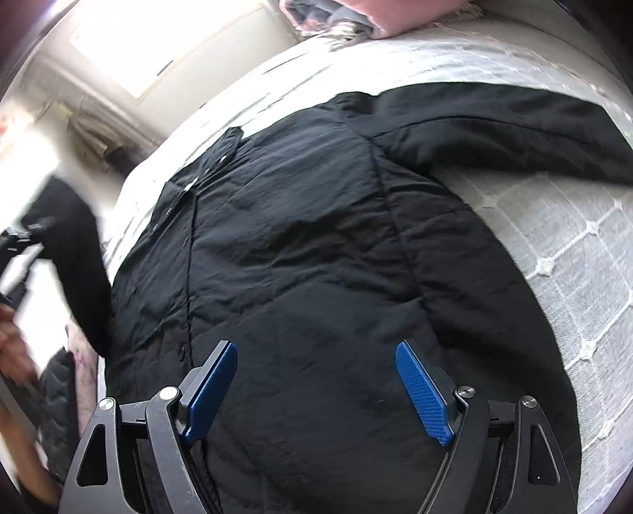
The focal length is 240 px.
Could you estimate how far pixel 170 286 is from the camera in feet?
0.931

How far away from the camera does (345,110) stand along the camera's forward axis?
0.251m

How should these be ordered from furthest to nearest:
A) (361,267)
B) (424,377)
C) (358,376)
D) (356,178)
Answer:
1. (356,178)
2. (361,267)
3. (358,376)
4. (424,377)

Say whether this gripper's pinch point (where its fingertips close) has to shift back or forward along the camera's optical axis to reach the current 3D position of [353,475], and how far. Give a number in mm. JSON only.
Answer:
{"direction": "back", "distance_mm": 27}

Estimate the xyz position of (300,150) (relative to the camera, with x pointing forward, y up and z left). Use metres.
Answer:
(0.250, 0.142, 0.020)

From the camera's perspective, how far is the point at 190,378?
7.7 centimetres

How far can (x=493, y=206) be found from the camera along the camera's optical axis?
0.157 m

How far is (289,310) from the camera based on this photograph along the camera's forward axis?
0.588 ft

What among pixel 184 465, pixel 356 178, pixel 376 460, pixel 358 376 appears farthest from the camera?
pixel 356 178

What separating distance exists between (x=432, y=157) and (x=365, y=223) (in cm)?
8.5

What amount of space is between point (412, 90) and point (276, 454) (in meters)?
0.380

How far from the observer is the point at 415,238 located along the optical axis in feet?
0.502

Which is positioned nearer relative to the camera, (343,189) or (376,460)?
(376,460)

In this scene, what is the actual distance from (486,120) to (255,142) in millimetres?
312

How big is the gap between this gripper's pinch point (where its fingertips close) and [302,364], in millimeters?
37

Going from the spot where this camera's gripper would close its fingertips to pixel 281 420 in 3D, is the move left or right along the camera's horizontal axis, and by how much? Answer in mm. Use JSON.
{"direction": "left", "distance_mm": 25}

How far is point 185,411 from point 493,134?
271mm

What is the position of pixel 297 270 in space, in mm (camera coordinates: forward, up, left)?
(191, 5, 16)

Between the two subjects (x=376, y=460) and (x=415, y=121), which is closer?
(x=376, y=460)

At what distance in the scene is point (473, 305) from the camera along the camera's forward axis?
0.400 ft

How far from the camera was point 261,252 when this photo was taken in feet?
0.722

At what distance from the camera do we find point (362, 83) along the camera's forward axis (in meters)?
0.276

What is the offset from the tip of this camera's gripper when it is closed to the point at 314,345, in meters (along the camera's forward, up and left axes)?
(0.029, -0.009, 0.004)

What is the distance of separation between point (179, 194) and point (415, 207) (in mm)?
411

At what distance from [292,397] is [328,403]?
1.05 inches

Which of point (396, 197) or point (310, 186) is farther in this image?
point (310, 186)

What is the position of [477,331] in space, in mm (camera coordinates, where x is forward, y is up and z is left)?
(117, -32, -92)
